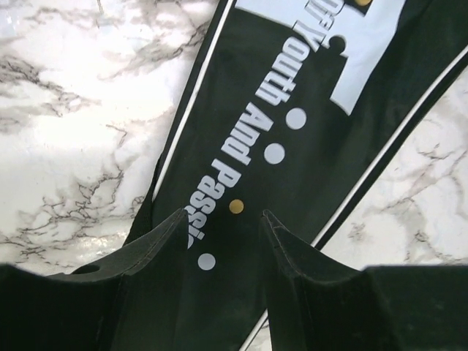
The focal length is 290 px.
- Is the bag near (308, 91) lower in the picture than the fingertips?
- No.
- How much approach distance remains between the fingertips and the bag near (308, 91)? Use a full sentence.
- Measured along the approach axis, the fingertips are short of the bag near (308, 91) by 80 millimeters.
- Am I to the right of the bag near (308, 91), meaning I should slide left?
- No
